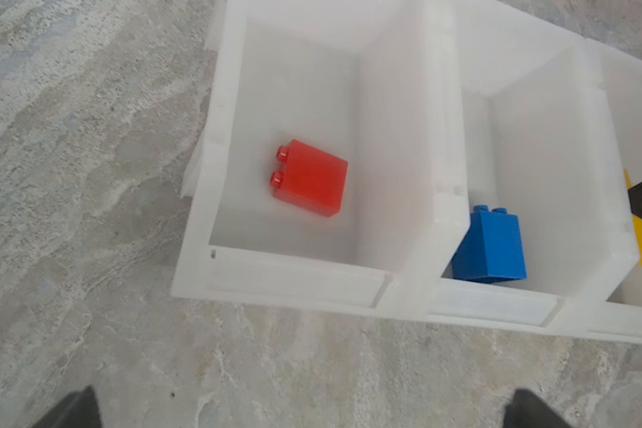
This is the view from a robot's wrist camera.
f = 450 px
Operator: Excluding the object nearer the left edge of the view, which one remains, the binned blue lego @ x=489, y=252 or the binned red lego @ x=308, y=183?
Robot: The binned blue lego
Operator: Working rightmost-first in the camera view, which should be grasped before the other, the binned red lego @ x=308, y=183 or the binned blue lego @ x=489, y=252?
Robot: The binned blue lego
